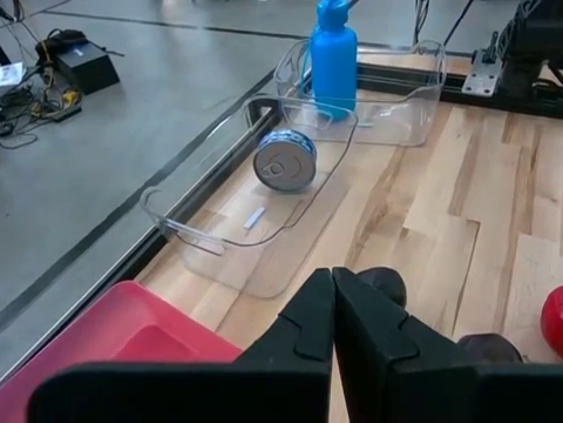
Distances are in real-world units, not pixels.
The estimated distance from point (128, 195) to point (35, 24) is 10.1 feet.
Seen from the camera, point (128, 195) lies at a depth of 6.5 feet.
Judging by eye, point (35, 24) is 12.7 feet from the camera.
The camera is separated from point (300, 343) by 0.2 feet.
